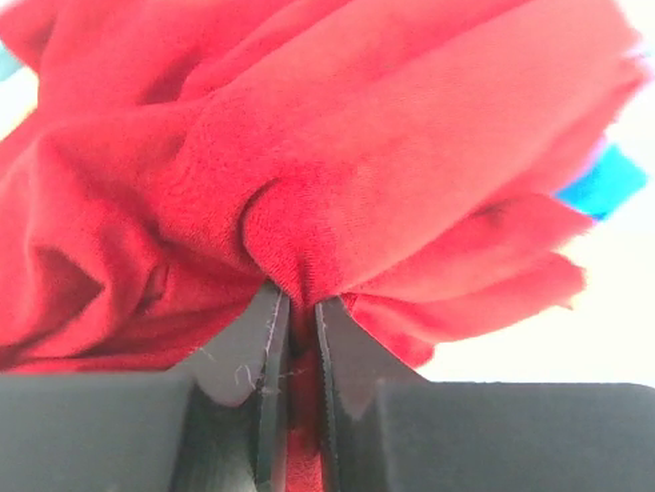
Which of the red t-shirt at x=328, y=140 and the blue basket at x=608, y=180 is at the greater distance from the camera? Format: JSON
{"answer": "blue basket"}

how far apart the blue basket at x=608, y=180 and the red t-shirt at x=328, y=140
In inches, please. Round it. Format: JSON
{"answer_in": 7}

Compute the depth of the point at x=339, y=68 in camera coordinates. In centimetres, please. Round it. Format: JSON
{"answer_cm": 15}

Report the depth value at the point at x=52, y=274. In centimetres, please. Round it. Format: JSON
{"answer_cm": 14}

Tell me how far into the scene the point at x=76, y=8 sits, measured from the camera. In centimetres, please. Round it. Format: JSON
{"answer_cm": 18}

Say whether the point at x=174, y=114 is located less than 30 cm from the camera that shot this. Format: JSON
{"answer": true}

